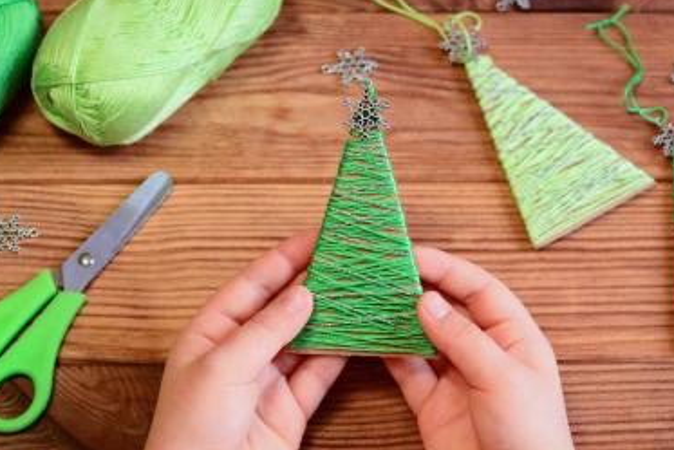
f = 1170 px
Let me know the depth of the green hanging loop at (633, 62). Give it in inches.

Somewhere near 21.2 inches.

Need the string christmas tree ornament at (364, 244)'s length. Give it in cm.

11.9 centimeters or so.

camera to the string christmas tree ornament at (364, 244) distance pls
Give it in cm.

Roughly 45.6 centimeters from the viewpoint.

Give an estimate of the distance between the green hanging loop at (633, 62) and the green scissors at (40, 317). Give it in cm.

Estimated: 28.9 centimeters.

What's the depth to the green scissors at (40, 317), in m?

It's about 0.492 meters away.

